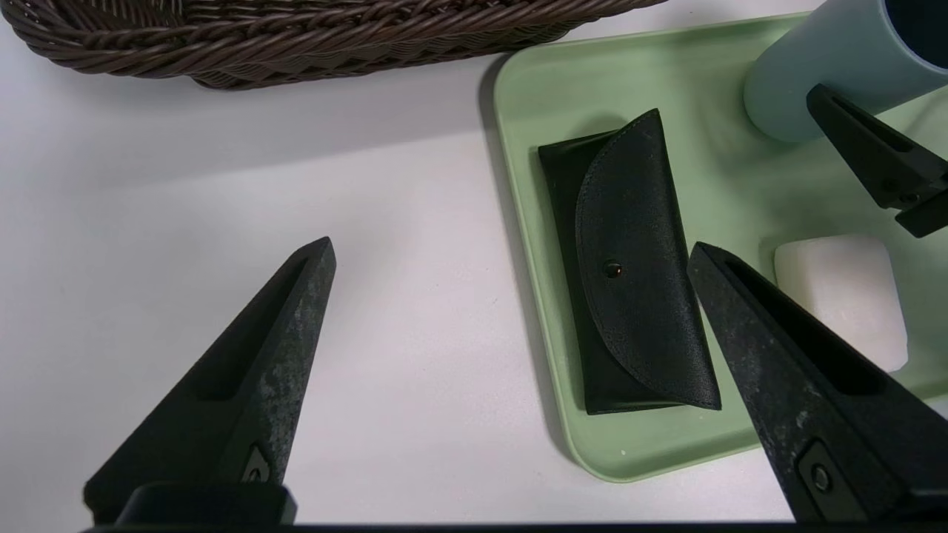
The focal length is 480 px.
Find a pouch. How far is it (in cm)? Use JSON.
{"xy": [637, 275], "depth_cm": 26.2}
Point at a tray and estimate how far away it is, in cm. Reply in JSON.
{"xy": [666, 443], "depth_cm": 28.7}
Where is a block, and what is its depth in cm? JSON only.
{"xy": [844, 295], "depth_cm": 28.2}
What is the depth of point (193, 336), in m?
0.27
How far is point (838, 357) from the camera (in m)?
0.08
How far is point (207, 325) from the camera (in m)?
0.27
